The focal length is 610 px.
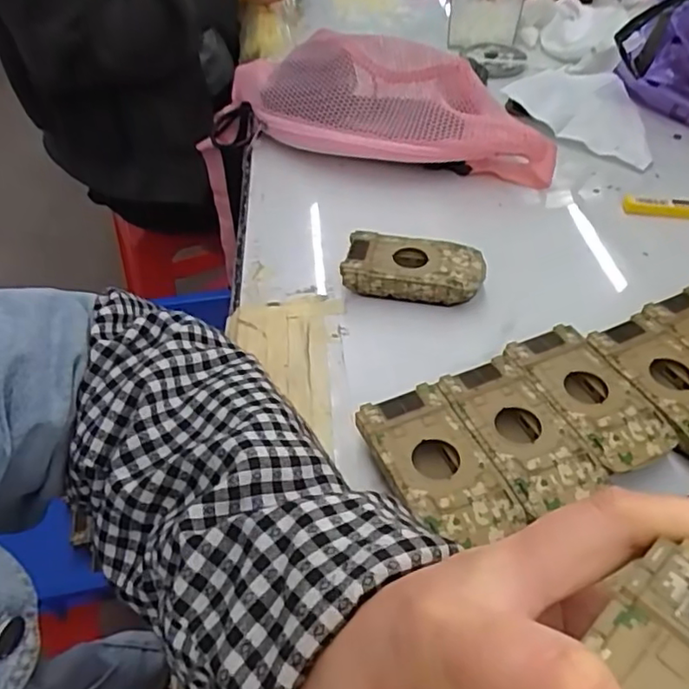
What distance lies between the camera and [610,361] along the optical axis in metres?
0.36

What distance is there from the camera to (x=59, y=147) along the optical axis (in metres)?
0.90

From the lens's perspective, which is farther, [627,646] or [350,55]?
[350,55]

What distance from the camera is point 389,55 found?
539 millimetres

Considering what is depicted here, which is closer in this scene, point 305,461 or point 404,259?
point 305,461

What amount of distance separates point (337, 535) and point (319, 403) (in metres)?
0.17

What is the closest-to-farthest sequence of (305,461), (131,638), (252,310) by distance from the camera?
(305,461)
(252,310)
(131,638)

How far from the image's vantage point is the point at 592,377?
35.0cm

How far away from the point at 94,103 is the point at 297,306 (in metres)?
0.56

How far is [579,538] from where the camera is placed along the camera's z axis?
0.511 feet

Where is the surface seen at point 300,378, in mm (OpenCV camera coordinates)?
(-27, 21, 376)

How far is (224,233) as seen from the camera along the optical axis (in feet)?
2.86

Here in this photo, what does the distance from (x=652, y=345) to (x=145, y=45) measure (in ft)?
2.30

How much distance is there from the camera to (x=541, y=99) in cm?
61.8

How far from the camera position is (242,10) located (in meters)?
0.85

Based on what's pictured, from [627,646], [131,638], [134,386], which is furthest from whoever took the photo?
[131,638]

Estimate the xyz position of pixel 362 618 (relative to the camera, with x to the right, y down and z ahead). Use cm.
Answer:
(0.5, 7.7, 17.1)

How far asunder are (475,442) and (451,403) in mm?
28

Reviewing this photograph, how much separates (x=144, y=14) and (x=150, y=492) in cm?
69.0

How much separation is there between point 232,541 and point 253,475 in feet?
0.10

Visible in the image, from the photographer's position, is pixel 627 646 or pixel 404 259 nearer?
pixel 627 646

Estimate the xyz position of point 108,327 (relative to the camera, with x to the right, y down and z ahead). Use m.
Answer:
(-0.123, -0.009, 0.317)

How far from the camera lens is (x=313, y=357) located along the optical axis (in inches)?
15.34
